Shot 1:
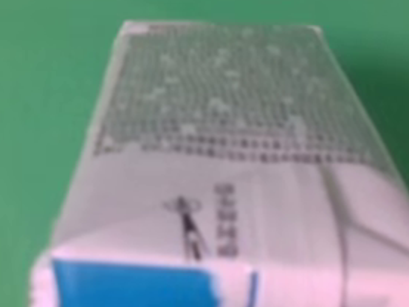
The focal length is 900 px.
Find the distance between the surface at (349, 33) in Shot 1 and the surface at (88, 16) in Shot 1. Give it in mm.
77 millimeters
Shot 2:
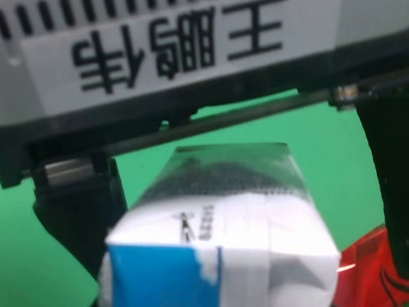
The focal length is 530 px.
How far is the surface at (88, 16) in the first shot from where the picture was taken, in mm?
259 millimeters
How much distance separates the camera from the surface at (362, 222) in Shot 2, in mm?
419 millimeters
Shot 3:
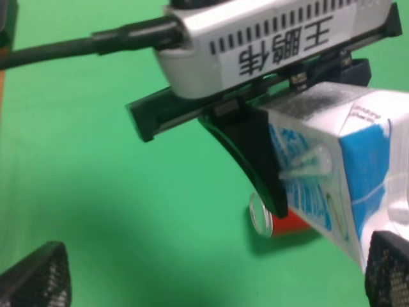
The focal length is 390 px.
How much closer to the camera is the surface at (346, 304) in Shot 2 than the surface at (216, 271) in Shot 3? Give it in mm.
72 millimeters
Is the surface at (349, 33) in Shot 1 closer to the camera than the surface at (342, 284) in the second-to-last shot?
Yes
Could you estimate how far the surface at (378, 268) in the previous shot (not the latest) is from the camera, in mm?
377 millimeters
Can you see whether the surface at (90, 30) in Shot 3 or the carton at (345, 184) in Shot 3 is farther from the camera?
The surface at (90, 30) in Shot 3
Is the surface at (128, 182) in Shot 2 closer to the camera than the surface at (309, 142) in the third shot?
No
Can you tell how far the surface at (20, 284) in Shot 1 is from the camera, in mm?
276 millimeters
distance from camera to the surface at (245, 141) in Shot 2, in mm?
432 millimeters
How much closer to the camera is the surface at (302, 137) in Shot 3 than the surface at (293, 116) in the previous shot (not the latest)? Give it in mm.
278 millimeters
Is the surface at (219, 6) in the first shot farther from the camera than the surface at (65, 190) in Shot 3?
No
